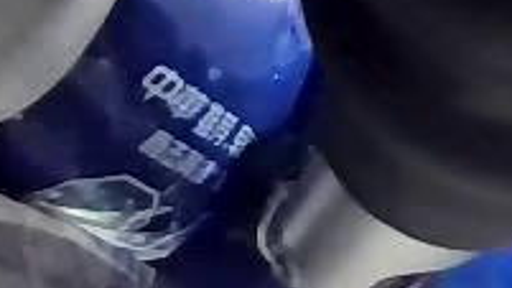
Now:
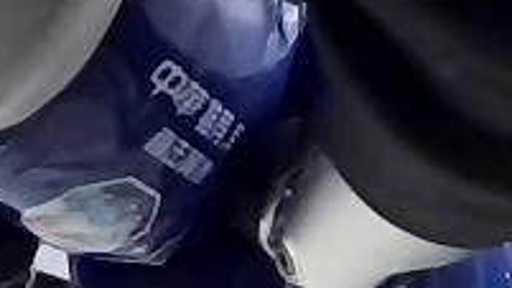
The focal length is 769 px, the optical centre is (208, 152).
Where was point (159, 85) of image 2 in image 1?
moved
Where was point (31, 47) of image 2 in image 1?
moved
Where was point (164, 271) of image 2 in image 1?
on the gripper
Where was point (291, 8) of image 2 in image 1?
moved
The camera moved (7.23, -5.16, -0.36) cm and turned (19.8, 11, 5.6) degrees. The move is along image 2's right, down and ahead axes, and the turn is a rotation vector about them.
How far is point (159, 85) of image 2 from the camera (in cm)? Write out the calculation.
Same point in image 1: it moved, so can't triangulate
Depth by eye ≈ 8.7 cm
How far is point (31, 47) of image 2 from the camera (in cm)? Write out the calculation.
Same point in image 1: it moved, so can't triangulate
Depth by eye ≈ 7.7 cm
